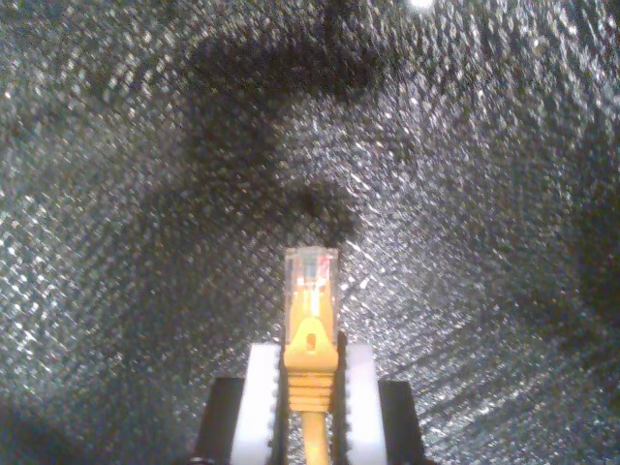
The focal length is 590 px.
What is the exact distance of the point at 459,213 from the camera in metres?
0.394

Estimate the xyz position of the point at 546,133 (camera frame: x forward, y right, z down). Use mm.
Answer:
(392, 152, -64)

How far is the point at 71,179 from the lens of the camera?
382 mm

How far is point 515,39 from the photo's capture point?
0.385m

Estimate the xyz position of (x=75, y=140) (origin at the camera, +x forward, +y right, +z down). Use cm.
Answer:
(38.0, -15.5, -5.7)

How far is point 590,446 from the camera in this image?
393 mm

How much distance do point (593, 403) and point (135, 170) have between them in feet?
1.113

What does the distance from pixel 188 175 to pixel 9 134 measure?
0.115 meters

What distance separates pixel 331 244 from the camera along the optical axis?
392mm

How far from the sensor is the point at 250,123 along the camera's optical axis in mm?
383

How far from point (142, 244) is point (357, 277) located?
0.143 meters

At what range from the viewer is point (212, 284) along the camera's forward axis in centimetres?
39.0

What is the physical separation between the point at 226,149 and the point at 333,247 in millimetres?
95

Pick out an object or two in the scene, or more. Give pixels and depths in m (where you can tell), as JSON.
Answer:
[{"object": "plug", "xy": [310, 281]}, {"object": "black mat", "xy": [144, 193], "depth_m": 0.384}]

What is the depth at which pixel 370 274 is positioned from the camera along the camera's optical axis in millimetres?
394
